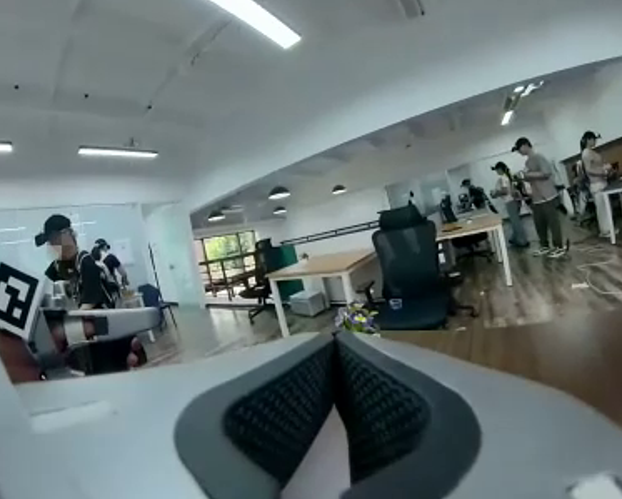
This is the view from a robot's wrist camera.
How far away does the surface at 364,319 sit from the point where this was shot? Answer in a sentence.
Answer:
The range from the camera to the surface at 364,319 is 636 mm.
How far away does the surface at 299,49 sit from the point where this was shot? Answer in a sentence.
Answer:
The range from the camera to the surface at 299,49 is 2856 mm.
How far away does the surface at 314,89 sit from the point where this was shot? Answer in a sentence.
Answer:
The range from the camera to the surface at 314,89 is 3152 mm.
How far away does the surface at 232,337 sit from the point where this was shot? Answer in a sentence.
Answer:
The range from the camera to the surface at 232,337 is 3286 mm.
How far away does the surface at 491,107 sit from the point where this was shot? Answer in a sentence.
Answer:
The range from the camera to the surface at 491,107 is 3986 mm.
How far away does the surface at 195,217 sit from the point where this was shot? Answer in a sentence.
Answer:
The range from the camera to the surface at 195,217 is 5826 mm.
